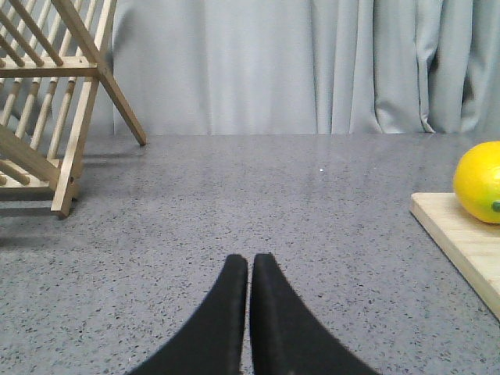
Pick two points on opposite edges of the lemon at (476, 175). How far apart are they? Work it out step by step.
Physical size ≈ 6.3 cm
Opposite edges: (476, 145), (476, 217)
Apparent size = 217 - 145 = 72 px
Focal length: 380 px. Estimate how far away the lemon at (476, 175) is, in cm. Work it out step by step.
Depth = focal length × physical size / apparent size = 380 × 6.3 / 72 = 33.2 cm
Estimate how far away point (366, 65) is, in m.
0.65
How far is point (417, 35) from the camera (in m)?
0.62
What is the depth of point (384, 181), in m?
0.47
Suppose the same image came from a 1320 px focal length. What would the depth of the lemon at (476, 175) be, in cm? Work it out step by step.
Depth = focal length × physical size / apparent size = 1320 × 6.3 / 72 = 115.5 cm
